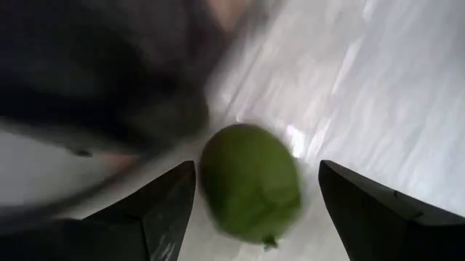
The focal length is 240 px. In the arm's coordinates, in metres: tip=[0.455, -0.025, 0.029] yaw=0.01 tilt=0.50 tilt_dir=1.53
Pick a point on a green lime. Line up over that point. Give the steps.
Green lime: at (251, 182)
Spot straight below the gripper: (257, 172)
Gap right in the picture ≈ -0.004 m
Gap up in the picture ≈ -0.004 m
Picture right, in the arm's axes = (cos(yaw), sin(yaw)) = (cos(0.01), sin(0.01)) = (1.000, 0.010)
Picture up, in the arm's axes = (-sin(yaw), cos(yaw)) = (-0.010, 1.000)
Move = gap right · picture right + gap up · picture up = -0.004 · (1.000, 0.010) + (-0.004) · (-0.010, 1.000) = (-0.004, -0.004) m
Goal = tip + move = (0.455, -0.025) + (-0.004, -0.004) = (0.451, -0.029) m
Distance to move = √((-0.004)² + (-0.004)²) = 0.006 m
Lined up already (within 0.02 m)? 0.006 < 0.02, so yes
